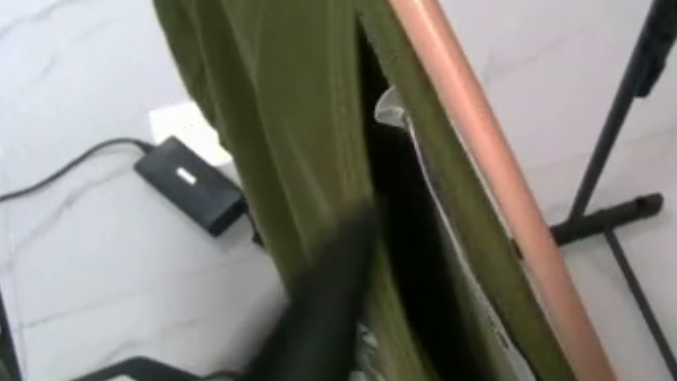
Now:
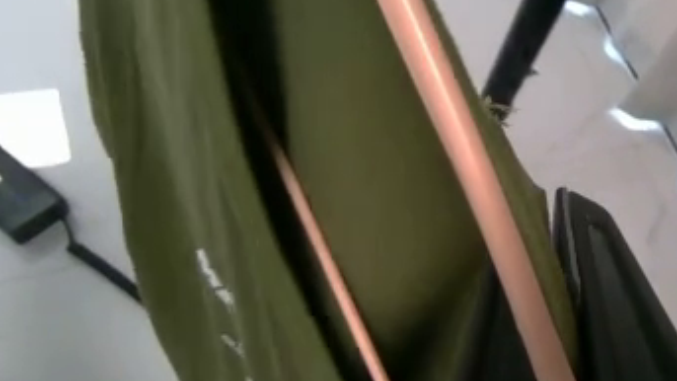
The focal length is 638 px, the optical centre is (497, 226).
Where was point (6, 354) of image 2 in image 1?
[213, 335]
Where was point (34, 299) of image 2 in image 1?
[230, 286]
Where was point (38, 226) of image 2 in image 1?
[227, 219]
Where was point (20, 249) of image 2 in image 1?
[215, 242]
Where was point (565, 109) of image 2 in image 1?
out of view
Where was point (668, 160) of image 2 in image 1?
out of view
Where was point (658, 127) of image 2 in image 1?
out of view
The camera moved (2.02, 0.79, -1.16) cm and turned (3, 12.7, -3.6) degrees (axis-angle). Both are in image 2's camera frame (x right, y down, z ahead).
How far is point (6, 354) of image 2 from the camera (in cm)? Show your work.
In image 1: (213, 335)
Lens distortion: too large to triangulate
Depth by eye ~ 97.7 cm
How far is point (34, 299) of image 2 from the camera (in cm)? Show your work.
In image 1: (230, 286)
Lens distortion: too large to triangulate
Depth by eye ~ 102.6 cm
